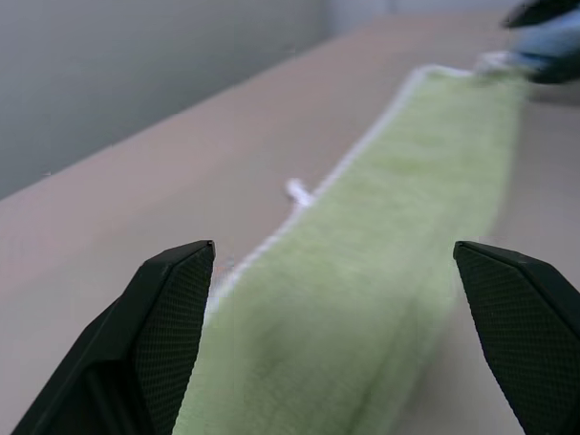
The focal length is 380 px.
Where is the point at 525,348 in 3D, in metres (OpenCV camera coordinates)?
(0.046, 0.026, 0.072)

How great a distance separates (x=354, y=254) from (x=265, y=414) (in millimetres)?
93

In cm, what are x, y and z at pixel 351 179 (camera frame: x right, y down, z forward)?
(4.2, -2.6, 26.1)

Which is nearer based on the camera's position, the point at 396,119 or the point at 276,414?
the point at 276,414

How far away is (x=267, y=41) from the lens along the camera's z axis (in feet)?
2.66

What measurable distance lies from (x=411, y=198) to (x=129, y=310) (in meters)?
0.20

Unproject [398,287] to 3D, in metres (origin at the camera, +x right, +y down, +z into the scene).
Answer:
(0.052, 0.033, 0.178)

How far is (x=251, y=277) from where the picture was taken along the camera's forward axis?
20.2 centimetres

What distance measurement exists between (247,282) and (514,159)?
192mm

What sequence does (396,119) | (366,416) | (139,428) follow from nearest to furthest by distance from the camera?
(139,428), (366,416), (396,119)

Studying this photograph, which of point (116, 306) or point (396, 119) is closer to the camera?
point (116, 306)

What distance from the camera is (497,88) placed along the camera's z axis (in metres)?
0.33

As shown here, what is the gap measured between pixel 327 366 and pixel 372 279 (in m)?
0.05

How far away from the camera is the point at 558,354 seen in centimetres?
6.3

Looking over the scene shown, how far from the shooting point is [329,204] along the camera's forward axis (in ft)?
0.80

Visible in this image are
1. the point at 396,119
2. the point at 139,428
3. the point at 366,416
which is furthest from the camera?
the point at 396,119

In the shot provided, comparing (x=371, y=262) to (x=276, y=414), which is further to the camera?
(x=371, y=262)

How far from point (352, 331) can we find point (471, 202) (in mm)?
115

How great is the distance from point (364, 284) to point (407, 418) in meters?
0.07

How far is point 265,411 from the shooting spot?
0.14 meters

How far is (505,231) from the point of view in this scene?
201mm

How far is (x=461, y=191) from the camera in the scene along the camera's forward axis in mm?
229

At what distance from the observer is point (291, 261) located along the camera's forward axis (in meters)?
0.21
